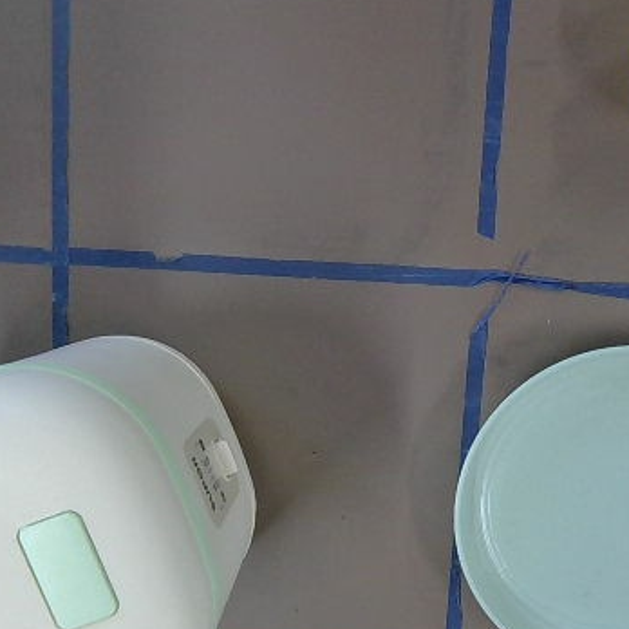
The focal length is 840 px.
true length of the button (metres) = 0.045
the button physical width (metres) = 0.027
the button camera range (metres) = 0.321
